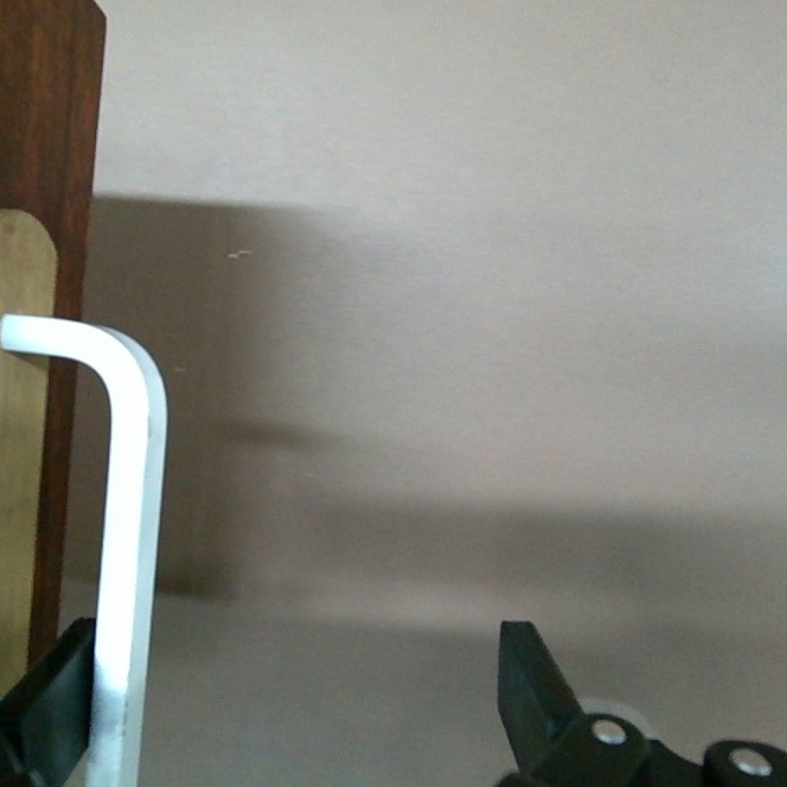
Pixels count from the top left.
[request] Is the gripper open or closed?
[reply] Open
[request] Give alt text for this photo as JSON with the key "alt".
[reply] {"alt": "A white bent bar beside dark and light wood, with black gripper fingers in front of a plain pale surface"}
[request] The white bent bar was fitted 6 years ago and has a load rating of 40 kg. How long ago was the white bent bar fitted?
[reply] 6 years ago
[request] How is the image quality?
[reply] Slightly soft and grainy
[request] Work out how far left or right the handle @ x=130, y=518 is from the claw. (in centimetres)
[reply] 3 left
